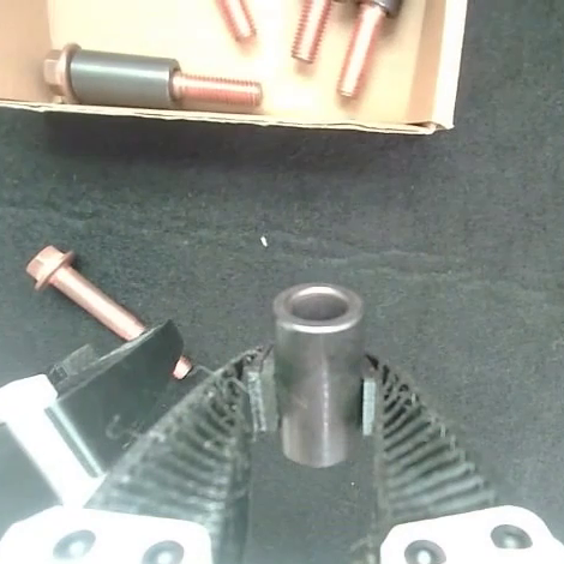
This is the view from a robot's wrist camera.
Of the pair the upright dark grey sleeve @ (317, 353) and the box @ (141, 24), the one farther out is the box.
The object referred to as the upright dark grey sleeve @ (317, 353) is roughly 4.2 cm long.
The width across the upright dark grey sleeve @ (317, 353) works out to 1.9 cm.
As far as I can tell, the bolt @ (97, 301) is 22.0 cm from the camera.
